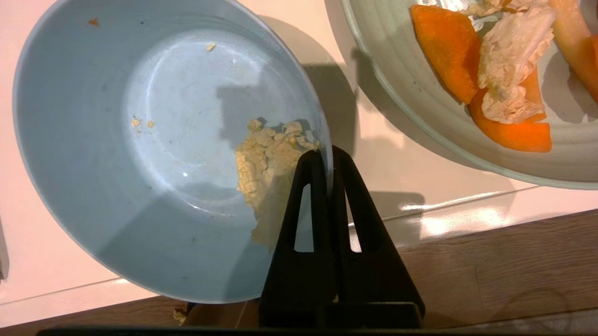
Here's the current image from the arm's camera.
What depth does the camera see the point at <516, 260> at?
Approx. 59 centimeters.
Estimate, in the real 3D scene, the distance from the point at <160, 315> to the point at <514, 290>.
Approx. 81 centimeters.
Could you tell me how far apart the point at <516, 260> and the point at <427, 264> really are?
Approx. 17 centimeters.
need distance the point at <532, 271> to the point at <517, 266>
Approx. 3 centimeters.
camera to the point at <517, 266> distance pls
Approx. 59 centimeters.
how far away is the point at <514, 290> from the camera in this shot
Approx. 61 centimeters.
